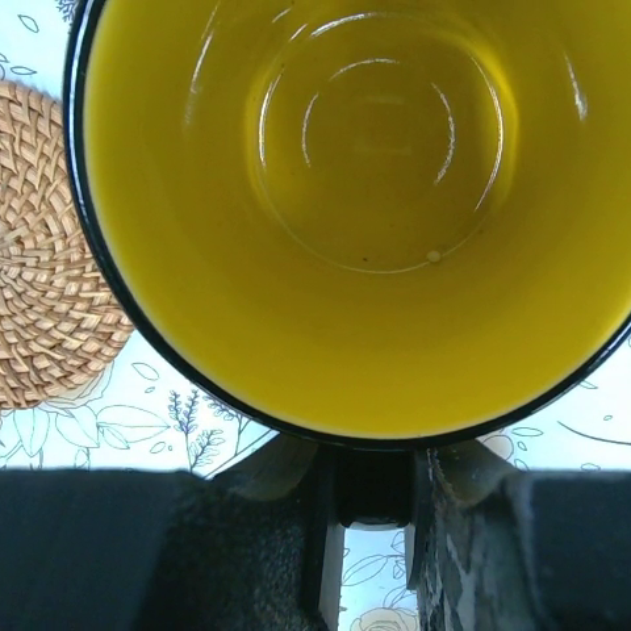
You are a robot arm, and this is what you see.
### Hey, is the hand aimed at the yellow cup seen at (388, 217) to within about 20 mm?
No

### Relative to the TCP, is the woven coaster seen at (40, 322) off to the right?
No

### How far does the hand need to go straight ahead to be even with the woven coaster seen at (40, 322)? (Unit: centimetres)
2.7 cm or so.

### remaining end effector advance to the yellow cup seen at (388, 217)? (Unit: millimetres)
35 mm ahead.

